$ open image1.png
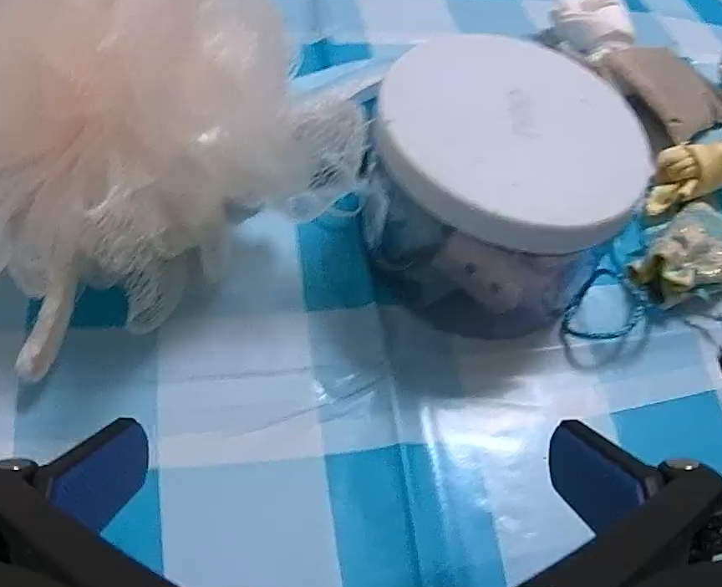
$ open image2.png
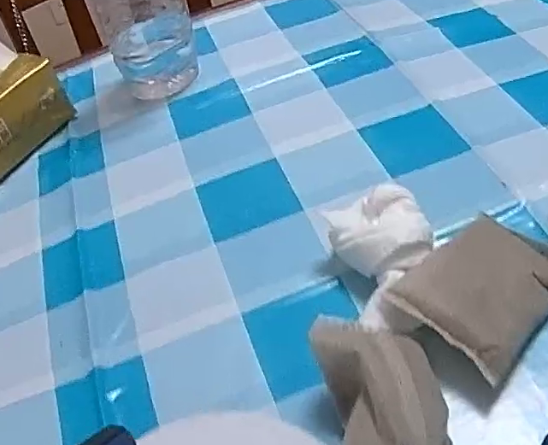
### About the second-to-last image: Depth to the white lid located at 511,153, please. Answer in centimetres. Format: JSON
{"result_cm": 18.5}

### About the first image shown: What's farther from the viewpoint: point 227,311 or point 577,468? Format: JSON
{"result": "point 227,311"}

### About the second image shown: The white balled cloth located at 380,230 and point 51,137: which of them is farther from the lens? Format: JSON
{"result": "point 51,137"}

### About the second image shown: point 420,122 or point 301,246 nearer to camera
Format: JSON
{"result": "point 301,246"}

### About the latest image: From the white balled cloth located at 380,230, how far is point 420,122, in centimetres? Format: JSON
{"result_cm": 12.9}

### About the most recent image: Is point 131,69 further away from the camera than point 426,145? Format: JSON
{"result": true}

